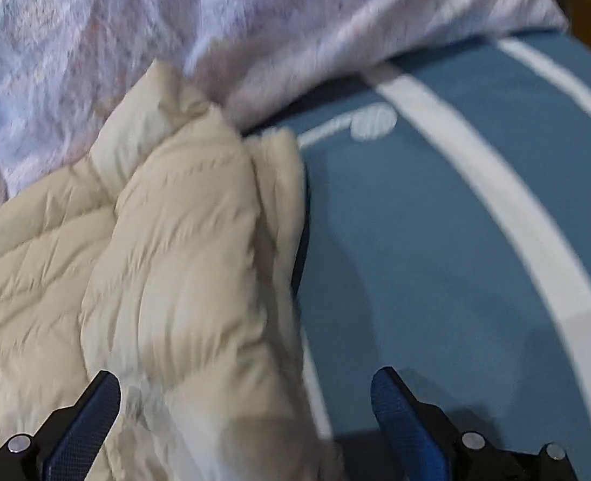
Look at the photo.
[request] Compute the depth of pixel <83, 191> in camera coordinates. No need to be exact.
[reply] It's roughly 19 cm from the lens.
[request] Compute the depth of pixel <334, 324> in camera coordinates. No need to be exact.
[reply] It's roughly 14 cm from the lens.
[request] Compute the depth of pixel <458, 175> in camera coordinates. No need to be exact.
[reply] It's roughly 16 cm from the lens.
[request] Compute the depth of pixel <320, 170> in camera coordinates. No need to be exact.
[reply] It's roughly 19 cm from the lens.
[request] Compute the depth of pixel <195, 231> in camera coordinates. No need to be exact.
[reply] It's roughly 13 cm from the lens.
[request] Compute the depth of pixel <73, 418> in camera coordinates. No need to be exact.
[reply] It's roughly 7 cm from the lens.
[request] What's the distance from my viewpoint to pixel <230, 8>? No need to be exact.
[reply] 17 cm, roughly.
